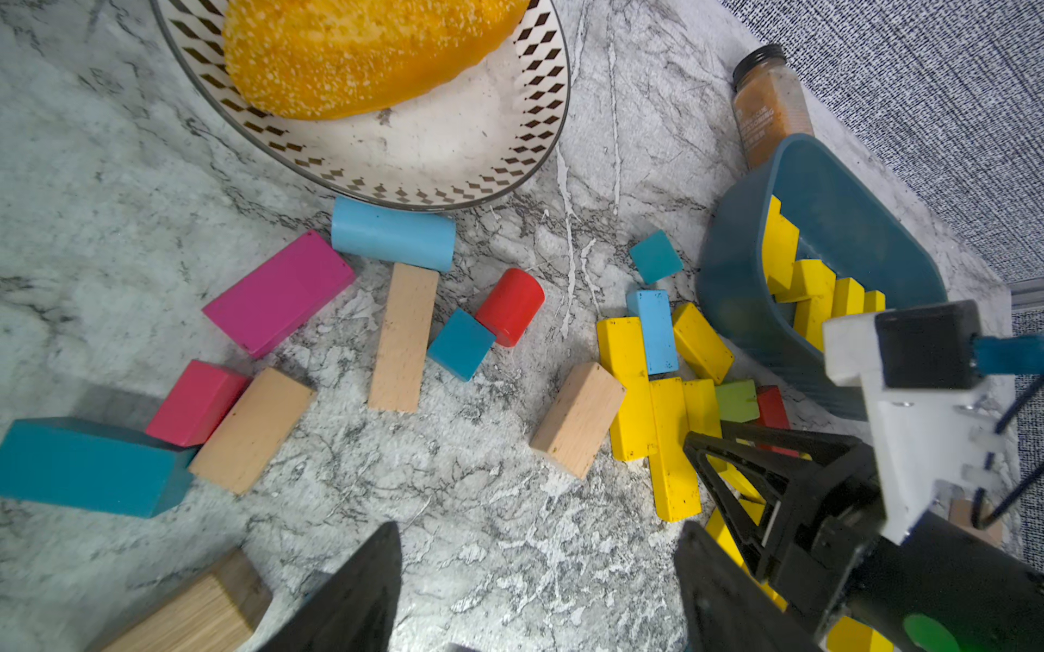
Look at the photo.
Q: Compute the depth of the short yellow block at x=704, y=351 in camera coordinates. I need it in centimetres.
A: Roughly 27.7cm
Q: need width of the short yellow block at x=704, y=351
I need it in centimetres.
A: Roughly 3.2cm
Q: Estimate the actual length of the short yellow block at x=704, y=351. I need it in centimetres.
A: Roughly 6.2cm
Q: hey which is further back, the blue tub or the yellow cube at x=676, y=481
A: The blue tub
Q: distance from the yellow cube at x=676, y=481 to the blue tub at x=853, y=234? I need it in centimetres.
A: Roughly 28.7cm
